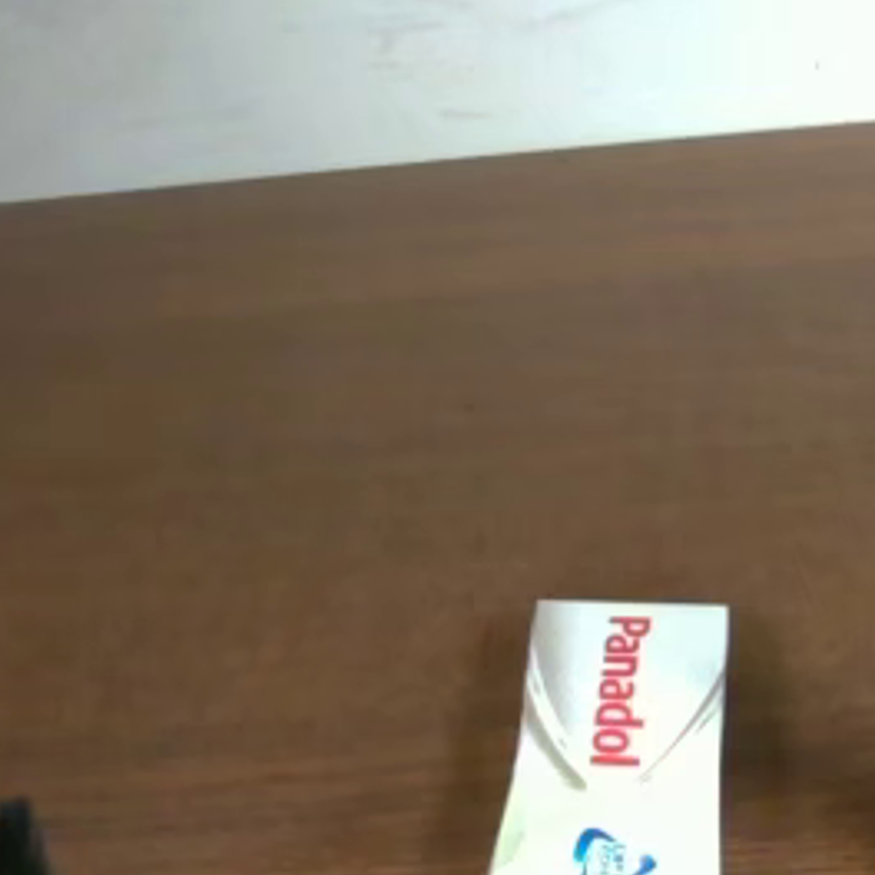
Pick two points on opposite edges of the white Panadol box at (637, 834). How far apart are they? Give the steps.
True size: about 4.6 cm
Opposite edges: (502, 833), (717, 836)
Apparent size = sqrt((717 - 502)^2 + (836 - 833)^2) = 215 px
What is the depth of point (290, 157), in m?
0.590
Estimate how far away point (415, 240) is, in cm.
52.0
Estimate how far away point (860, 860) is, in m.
0.251
